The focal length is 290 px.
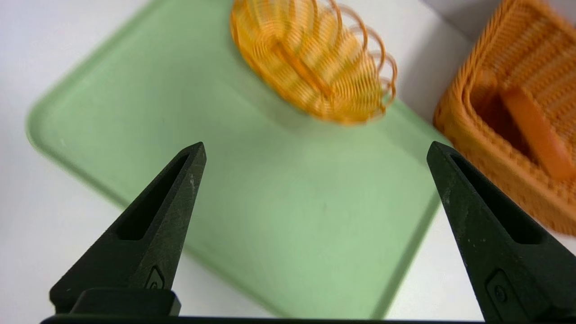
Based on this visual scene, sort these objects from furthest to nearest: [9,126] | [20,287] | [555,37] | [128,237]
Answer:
[555,37]
[9,126]
[20,287]
[128,237]

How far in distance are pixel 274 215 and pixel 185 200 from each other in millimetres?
200

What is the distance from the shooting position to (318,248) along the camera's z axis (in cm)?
29.7

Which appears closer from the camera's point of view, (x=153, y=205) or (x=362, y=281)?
(x=153, y=205)

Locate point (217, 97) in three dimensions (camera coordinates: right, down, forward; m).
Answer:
(-0.076, -0.069, 0.303)

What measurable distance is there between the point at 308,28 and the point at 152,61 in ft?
0.545

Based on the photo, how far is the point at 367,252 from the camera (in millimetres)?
308

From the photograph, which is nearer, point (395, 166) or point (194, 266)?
point (194, 266)

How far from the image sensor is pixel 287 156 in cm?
30.8

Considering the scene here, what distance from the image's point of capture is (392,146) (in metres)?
0.340

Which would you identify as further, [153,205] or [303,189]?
[303,189]

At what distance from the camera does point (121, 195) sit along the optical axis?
26.4 centimetres

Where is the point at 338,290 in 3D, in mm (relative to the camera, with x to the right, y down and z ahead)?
(49, 127, 293)

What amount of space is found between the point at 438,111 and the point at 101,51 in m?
0.369

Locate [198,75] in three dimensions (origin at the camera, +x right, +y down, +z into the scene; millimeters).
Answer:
(-96, -92, 303)

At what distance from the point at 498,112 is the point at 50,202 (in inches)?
19.70

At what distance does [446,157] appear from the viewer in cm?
10.5

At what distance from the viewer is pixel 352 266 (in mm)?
301

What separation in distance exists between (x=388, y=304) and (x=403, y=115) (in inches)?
8.36

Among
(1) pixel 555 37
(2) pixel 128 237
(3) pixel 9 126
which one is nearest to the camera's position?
(2) pixel 128 237

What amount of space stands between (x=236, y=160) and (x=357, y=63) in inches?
6.47

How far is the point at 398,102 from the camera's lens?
0.345 m

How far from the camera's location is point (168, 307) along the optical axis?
0.055 m
